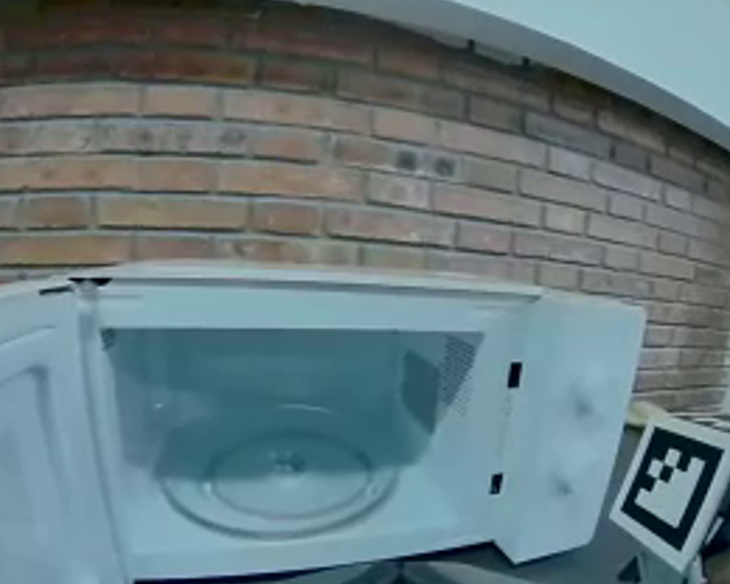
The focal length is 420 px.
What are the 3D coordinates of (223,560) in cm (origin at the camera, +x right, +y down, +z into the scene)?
(-11.5, 20.7, 28.4)

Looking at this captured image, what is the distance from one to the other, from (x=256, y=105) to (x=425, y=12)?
0.296 metres

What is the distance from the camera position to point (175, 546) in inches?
11.01

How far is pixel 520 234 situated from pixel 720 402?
3.096 feet

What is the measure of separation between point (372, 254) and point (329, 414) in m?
0.297

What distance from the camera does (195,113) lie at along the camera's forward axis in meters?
0.624

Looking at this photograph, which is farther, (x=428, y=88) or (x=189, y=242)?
(x=428, y=88)

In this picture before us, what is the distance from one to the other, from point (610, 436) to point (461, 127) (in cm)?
59.4

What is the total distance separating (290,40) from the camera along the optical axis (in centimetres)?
64.8

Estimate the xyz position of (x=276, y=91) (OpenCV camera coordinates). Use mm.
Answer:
(-140, -320, 653)

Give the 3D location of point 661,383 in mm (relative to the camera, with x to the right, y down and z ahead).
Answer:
(775, 220, 947)

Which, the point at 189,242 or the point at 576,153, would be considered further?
the point at 576,153

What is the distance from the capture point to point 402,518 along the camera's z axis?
0.344 m

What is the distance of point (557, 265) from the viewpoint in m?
0.822

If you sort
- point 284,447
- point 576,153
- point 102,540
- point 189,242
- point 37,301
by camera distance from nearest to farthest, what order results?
point 37,301 → point 102,540 → point 284,447 → point 189,242 → point 576,153

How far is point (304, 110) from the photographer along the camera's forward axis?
668mm

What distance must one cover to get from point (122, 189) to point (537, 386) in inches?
24.76

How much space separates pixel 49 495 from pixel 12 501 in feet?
0.106

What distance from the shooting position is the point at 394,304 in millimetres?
292

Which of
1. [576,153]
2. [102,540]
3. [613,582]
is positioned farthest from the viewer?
[576,153]

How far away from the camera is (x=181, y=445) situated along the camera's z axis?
1.426 ft

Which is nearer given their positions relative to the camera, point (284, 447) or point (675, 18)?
point (284, 447)

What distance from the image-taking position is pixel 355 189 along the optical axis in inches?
27.67
